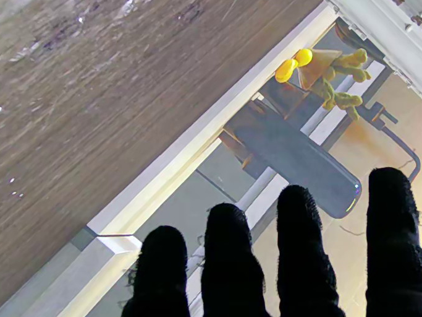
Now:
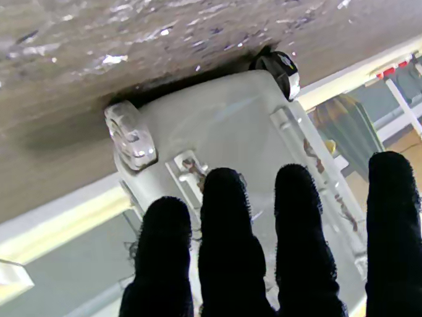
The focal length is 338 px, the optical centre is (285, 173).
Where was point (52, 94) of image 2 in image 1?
[119, 31]
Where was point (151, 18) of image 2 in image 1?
out of view
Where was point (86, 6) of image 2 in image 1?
out of view
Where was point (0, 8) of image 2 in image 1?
out of view
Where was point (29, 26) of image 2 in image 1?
out of view
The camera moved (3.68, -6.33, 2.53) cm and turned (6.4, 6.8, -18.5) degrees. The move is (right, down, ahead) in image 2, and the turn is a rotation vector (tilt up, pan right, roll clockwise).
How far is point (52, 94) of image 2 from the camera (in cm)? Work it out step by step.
In image 1: (119, 31)
Lens distortion: small
Without the rotation = (119, 31) rotated by (-6.4, -6.8, 18.5) degrees = (126, 15)
Disparity in y = 15 - 94 = -79 px
Pixels from centre = 15 - 173 = -158 px
Depth = (focal length * move down - pixels from centre * move ahead) / disparity = (338 * (-6.33) - (-158) * 2.53) / (-79) = (-2139.54 - (-399.74)) / (-79) = -1739.8 / (-79) = 22.0 cm
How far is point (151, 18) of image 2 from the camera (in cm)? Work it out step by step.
In image 1: out of view, so can't triangulate
Depth by eye: about 20.5 cm
